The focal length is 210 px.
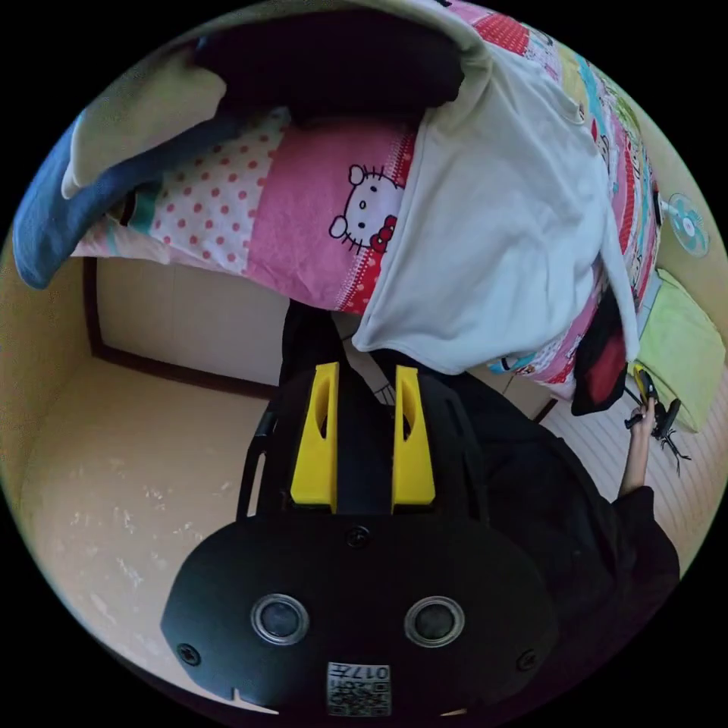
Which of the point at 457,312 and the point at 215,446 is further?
the point at 215,446

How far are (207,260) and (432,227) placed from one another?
0.755ft

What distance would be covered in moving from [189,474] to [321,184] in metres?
0.824

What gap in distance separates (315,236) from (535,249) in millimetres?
301

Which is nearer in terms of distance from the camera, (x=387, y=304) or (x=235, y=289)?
(x=387, y=304)

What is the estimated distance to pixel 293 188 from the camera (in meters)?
0.142

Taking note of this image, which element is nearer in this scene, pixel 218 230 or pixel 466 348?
pixel 218 230

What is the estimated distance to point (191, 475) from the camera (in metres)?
0.499

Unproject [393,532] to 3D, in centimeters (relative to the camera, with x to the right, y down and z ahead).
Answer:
(0.7, 4.4, 4.7)

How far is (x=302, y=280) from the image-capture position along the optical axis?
21.0 centimetres

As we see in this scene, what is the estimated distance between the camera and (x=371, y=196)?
162 millimetres

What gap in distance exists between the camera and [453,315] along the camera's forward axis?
26.8cm

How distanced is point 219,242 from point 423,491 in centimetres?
24.4

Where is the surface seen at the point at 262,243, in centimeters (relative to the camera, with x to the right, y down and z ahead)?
(-10.0, -12.0, 16.7)

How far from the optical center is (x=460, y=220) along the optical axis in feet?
0.611

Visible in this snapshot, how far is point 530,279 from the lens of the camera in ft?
0.816

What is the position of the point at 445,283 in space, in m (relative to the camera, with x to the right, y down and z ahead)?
(0.092, -0.103, 0.232)

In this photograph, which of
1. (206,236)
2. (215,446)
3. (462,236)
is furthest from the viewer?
(215,446)

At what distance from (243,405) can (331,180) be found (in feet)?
3.054

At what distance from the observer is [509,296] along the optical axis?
0.261 m

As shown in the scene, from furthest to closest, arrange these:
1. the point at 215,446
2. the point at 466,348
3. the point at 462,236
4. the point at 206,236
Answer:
the point at 215,446 > the point at 466,348 > the point at 462,236 > the point at 206,236

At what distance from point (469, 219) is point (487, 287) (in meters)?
0.095

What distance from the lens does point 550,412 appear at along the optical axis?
192.5cm
